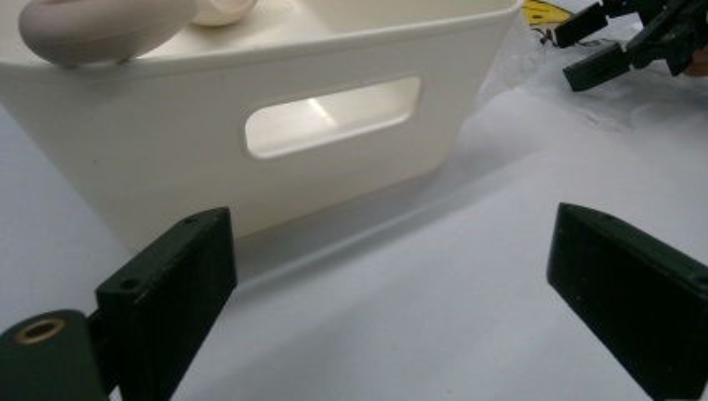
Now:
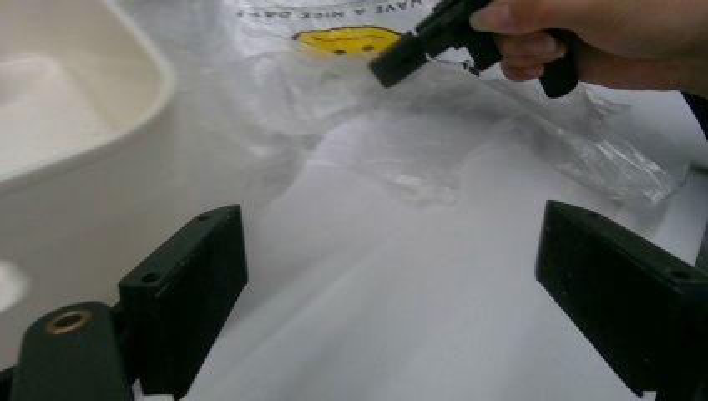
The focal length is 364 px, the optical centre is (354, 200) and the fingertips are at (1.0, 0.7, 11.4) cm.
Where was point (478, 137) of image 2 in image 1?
[650, 97]
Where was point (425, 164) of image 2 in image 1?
[606, 106]
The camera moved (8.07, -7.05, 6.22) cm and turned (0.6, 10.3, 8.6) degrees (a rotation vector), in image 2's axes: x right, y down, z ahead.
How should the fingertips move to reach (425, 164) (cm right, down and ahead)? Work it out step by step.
Same point in image 1: (606, 106)
Lens distortion: small
Without the rotation = (606, 106) rotated by (-0.6, -10.3, -8.6) degrees = (504, 90)
Parallax in x = 504 - 425 = 79 px
Pixels from centre = 504 - 354 = 150 px
Depth = (focal length * move right - pixels from centre * move ahead) / parallax = (364 * 8.07 - 150 * 6.22) / 79 = (2937.48 - 933) / 79 = 2004.48 / 79 = 25.4 cm
Right of the camera = (x - centre x) * depth / focal length = (425 - 354) * 25.4 / 364 = 5.0 cm
Down from the camera = (y - centre y) * depth / focal length = (164 - 200) * 25.4 / 364 = -2.5 cm
From the fingertips = (right, down, depth) - fingertips = (5.0, -2.5, 25.4) - (1.0, 0.7, 11.4) = (4.0, -3.2, 14.0) cm
Would closing now pinch that exact spot? no
